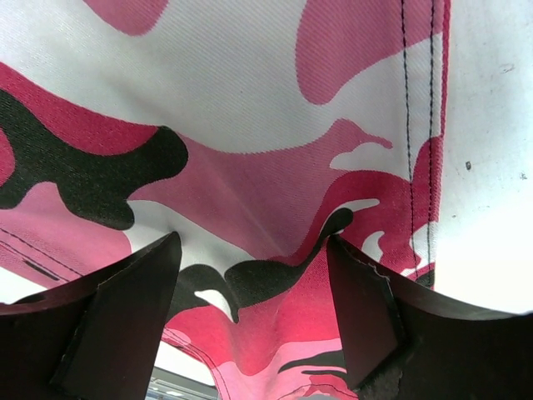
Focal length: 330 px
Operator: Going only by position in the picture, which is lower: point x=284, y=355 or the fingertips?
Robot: Point x=284, y=355.
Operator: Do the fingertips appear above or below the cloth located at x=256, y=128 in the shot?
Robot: Below.
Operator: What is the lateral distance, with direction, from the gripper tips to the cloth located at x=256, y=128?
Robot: Right: 3 mm.
